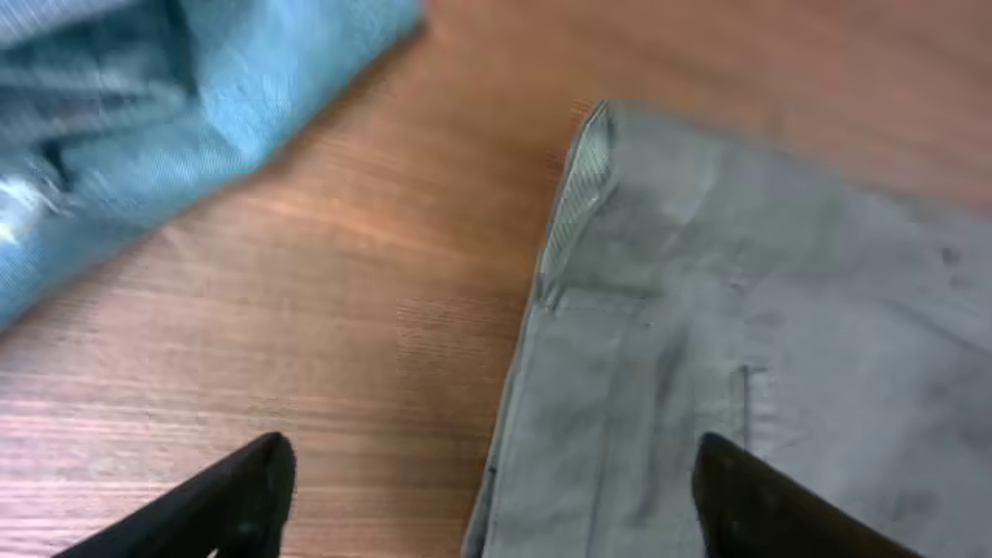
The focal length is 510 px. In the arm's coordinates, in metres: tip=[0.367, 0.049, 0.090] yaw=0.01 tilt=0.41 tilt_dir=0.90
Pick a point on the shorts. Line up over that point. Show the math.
Shorts: pixel (744, 279)
Where the gripper would land: (425, 330)
Offset right in the image: about 0.145 m
Offset up in the image: about 0.016 m
Image right, in the arm's axes = (cos(yaw), sin(yaw)) = (cos(0.01), sin(0.01)) = (1.000, 0.010)
Image up, in the arm's axes = (-sin(yaw), cos(yaw)) = (-0.010, 1.000)
Move = offset right * image right + offset up * image up = 0.145 * (1.000, 0.010) + 0.016 * (-0.010, 1.000) = (0.145, 0.017) m
Goal = tip + move = (0.367, 0.049) + (0.145, 0.017) = (0.512, 0.066) m
Length of the move = sqrt(0.145^2 + 0.017^2) = 0.146 m
Already lined up (within 0.02 m)? 0.146 >= 0.02, so no
